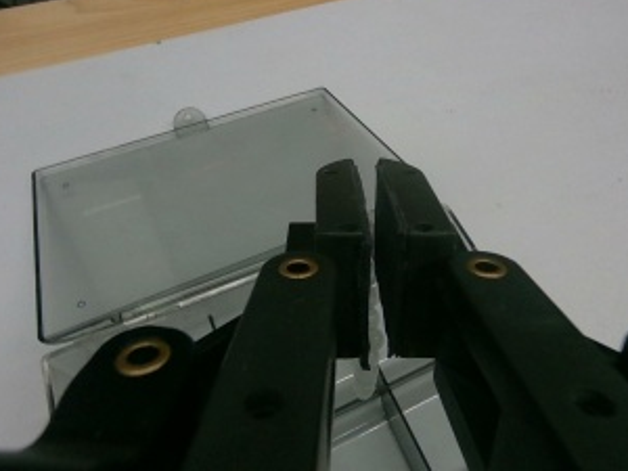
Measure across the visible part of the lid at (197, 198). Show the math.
Actual span ≈ 20.4 cm
Endpoints: (39, 264), (366, 129)
Span in pixels = √((366 − 39)² + (264 − 129)²) = 354 px
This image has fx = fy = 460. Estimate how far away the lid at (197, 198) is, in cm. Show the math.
Distance from the camera = focal length × actual span ÷ span in pixels = 460 × 20.4 ÷ 354 = 26.5 cm
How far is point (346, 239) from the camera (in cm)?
8.3
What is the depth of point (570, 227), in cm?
27.6
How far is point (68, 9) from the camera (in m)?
0.363
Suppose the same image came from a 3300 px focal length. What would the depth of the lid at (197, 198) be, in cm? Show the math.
Distance from the camera = focal length × actual span ÷ span in pixels = 3300 × 20.4 ÷ 354 = 190.2 cm
